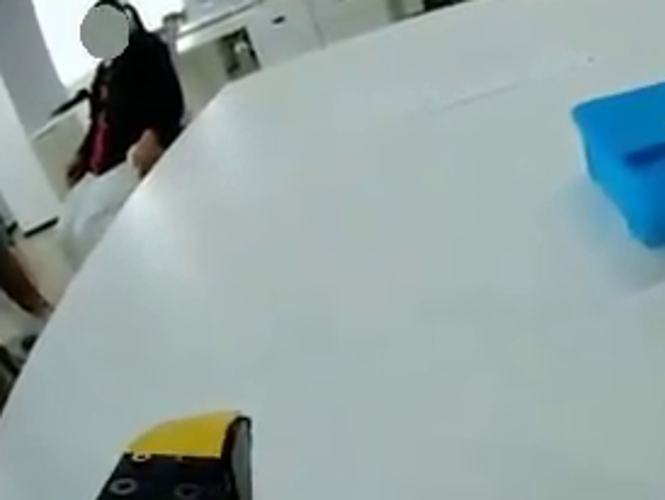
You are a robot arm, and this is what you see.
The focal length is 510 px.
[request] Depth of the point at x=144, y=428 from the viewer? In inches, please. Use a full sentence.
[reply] Judging by eye, the point at x=144, y=428 is 13.5 in from the camera.
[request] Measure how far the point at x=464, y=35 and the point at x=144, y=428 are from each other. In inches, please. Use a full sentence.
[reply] The point at x=464, y=35 and the point at x=144, y=428 are 28.9 in apart.
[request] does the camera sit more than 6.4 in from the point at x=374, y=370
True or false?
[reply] true
